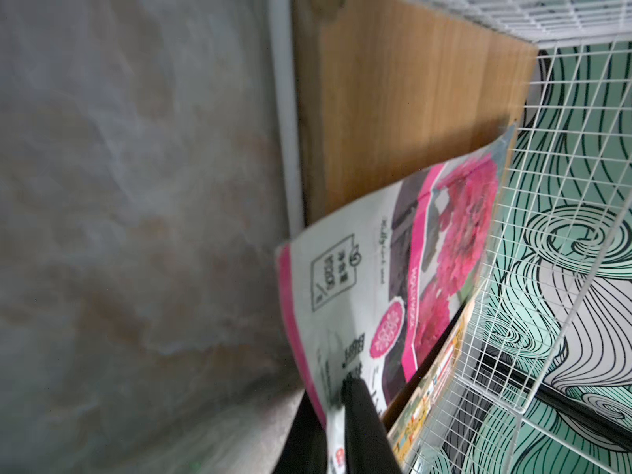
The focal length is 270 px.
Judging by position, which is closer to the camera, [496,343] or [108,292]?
[108,292]

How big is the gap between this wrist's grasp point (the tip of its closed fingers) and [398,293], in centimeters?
4.3

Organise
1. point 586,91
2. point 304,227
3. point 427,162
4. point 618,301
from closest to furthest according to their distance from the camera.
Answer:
point 304,227 → point 427,162 → point 586,91 → point 618,301

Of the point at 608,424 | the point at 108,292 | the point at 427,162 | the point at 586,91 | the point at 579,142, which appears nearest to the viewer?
the point at 108,292

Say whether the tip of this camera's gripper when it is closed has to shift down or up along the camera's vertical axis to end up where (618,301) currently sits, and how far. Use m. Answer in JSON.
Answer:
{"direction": "down", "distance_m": 0.029}

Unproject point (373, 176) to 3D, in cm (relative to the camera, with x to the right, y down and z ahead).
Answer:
(1.7, -1.7, 7.9)

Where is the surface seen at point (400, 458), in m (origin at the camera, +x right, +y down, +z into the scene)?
(0.064, 0.157, 0.193)

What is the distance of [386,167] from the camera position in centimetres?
8.2

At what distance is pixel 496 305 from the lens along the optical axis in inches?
19.37

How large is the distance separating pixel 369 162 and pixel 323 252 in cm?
2.8

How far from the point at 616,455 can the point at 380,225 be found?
33.33 inches

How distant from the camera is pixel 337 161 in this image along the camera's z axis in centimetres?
6.7

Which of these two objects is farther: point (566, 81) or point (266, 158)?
point (566, 81)

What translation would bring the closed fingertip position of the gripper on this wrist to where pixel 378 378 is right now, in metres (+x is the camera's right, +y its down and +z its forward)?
(0.021, 0.006, 0.020)

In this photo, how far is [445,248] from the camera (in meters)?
0.14

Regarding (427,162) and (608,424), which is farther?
(608,424)

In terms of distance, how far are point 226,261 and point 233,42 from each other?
42 millimetres

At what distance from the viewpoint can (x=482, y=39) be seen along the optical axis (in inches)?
4.04

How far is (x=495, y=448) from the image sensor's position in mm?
577

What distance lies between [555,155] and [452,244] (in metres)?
0.22

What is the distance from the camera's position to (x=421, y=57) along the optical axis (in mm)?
78

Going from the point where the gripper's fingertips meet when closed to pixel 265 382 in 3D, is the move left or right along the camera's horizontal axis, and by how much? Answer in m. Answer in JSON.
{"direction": "left", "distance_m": 0.023}

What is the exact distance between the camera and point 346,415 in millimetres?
77

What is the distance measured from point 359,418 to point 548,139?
0.32 meters

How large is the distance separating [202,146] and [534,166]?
34.8 cm

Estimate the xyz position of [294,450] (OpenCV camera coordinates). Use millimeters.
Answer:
(-5, 48, 63)

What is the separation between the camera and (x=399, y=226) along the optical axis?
3.66 inches
